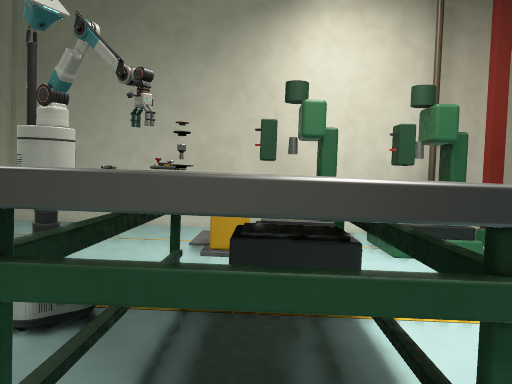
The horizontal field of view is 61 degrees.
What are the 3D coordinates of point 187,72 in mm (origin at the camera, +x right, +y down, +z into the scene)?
(-1040, -1815, 6544)

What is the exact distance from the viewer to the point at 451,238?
4604mm

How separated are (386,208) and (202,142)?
5.849m

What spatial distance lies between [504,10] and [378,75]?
1793 millimetres

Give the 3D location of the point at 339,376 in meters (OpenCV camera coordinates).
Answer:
(0.357, 0.789, 1.843)

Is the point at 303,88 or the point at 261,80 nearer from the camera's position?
the point at 303,88

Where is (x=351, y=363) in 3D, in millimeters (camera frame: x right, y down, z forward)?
(438, 786, 1975)

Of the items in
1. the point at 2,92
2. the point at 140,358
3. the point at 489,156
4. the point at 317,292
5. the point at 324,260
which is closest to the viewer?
the point at 317,292

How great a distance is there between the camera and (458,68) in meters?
6.469

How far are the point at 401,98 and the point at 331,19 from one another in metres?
1.587

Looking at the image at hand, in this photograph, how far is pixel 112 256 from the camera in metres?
4.170

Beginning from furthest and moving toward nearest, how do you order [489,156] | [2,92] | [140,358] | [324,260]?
[2,92]
[489,156]
[324,260]
[140,358]

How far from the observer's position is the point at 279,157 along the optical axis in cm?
657.4

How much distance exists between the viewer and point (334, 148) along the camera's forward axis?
16.349ft

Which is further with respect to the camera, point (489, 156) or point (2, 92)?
point (2, 92)

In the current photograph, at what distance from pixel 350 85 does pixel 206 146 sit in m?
2.368

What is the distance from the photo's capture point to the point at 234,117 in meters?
6.560

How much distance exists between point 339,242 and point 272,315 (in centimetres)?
73.8

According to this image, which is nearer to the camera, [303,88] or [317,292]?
[317,292]

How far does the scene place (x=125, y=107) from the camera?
658.3 centimetres

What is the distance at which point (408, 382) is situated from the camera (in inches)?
71.31

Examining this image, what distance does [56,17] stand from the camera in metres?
2.471

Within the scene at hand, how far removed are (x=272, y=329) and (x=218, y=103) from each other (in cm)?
473.0
